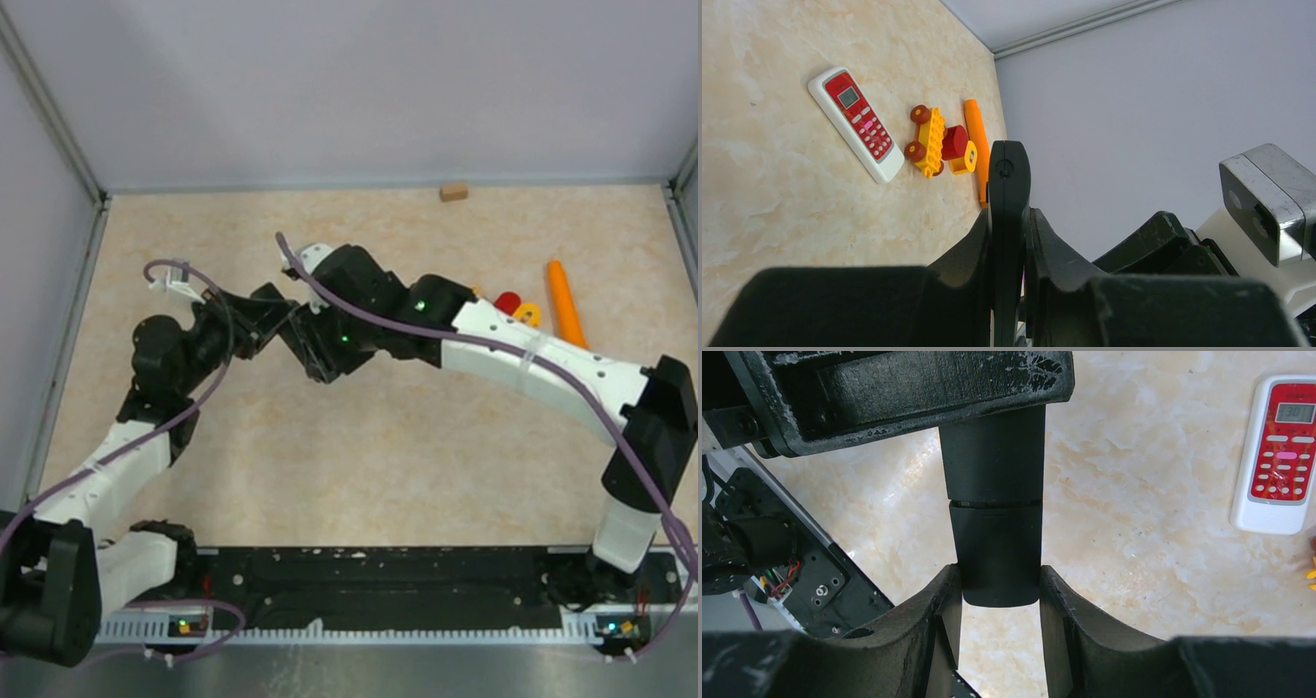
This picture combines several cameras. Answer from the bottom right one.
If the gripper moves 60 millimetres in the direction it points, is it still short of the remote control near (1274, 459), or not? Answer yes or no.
Yes.
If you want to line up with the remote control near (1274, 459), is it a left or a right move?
Right.
